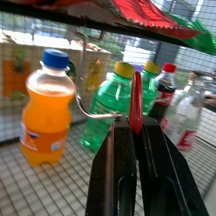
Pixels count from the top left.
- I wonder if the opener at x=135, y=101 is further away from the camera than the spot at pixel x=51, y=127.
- No.
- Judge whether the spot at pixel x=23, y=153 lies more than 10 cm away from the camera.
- Yes.
